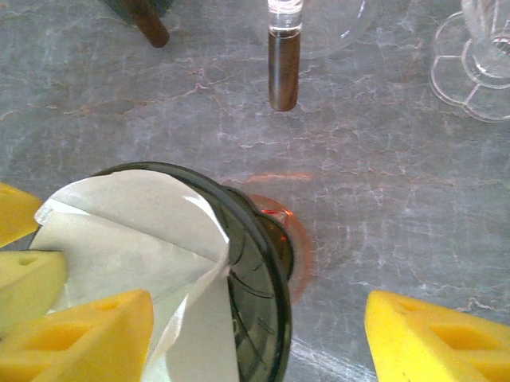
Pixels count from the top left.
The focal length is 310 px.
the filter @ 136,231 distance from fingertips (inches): 2.0
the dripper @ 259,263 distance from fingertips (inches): 0.5
